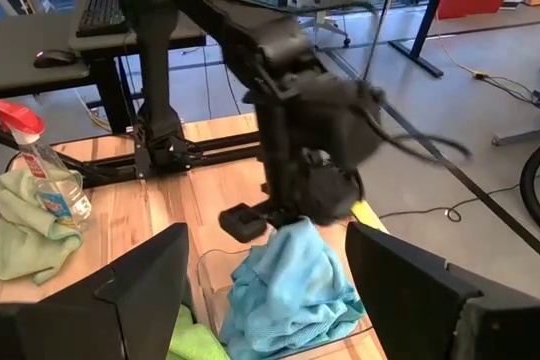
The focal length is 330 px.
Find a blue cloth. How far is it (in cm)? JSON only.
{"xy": [296, 310], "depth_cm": 43.3}
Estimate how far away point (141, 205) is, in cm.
69.9
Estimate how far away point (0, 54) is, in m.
1.077
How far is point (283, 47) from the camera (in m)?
0.319
